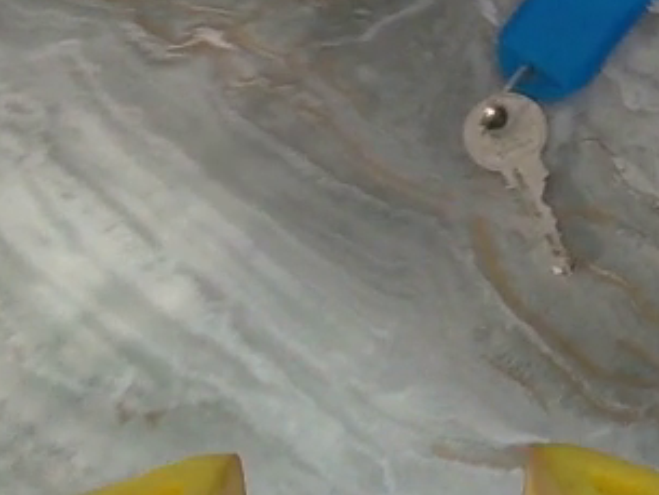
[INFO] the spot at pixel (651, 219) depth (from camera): 17.5 centimeters
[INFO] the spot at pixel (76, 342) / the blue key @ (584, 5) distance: 14.1 centimeters
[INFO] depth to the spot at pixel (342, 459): 18.9 centimeters
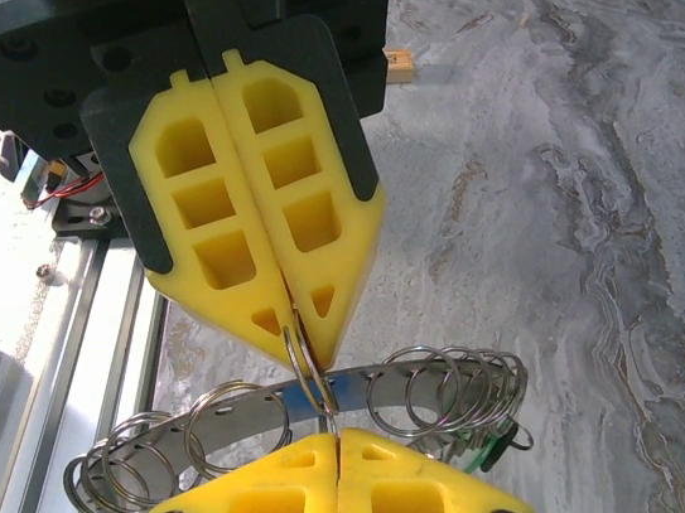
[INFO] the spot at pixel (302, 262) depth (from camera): 10.0 centimeters
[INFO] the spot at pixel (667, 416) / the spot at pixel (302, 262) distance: 24.9 centimeters
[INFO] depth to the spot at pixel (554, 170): 36.6 centimeters
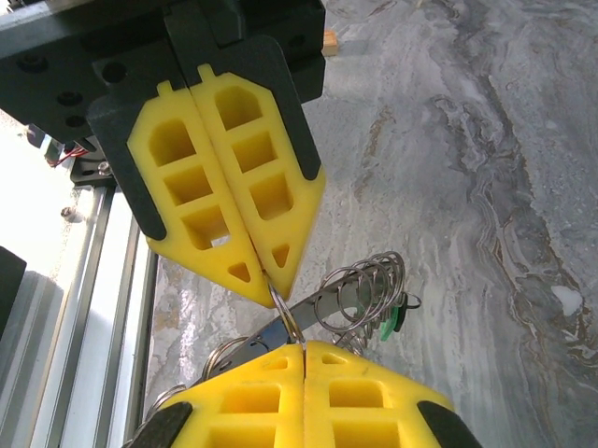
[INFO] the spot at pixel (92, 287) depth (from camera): 27.6 centimeters
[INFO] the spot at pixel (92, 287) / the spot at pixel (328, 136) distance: 23.9 centimeters
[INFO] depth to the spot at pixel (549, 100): 36.0 centimeters
